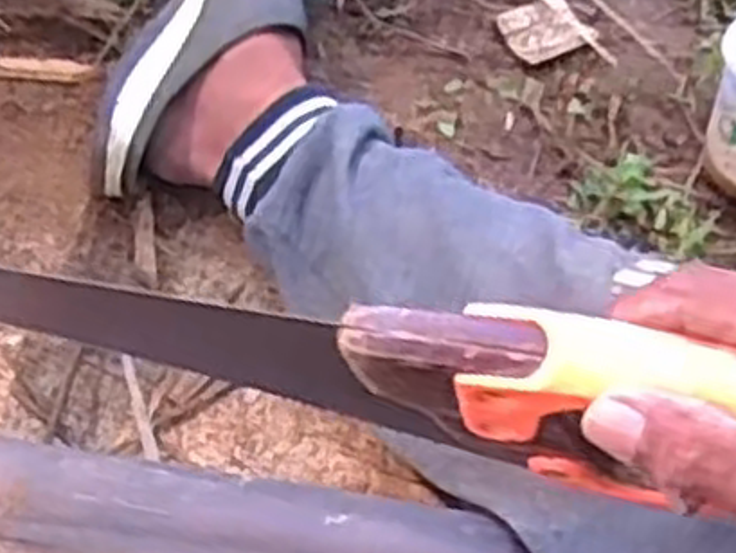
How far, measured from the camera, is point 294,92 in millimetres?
719

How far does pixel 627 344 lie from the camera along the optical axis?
372 millimetres

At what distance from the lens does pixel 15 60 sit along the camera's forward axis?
0.823 metres

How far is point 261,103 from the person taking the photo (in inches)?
28.91

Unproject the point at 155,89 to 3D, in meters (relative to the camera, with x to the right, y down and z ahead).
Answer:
(-0.129, -0.113, 0.735)

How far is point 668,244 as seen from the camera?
2.559ft

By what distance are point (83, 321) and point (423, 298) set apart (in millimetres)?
231

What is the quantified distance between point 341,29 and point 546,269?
0.337m

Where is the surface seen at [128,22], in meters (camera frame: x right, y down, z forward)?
(-0.165, -0.172, 0.834)

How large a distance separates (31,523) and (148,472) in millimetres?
57

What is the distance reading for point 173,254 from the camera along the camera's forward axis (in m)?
0.762

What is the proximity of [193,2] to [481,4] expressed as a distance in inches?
8.91

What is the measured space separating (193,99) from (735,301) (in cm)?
45.1

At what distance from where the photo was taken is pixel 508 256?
0.605 metres

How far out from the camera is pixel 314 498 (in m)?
0.544

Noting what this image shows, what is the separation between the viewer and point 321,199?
0.663 meters

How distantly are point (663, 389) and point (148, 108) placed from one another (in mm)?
456

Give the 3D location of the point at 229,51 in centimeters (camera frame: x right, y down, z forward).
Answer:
(-8.4, -13.3, 73.3)
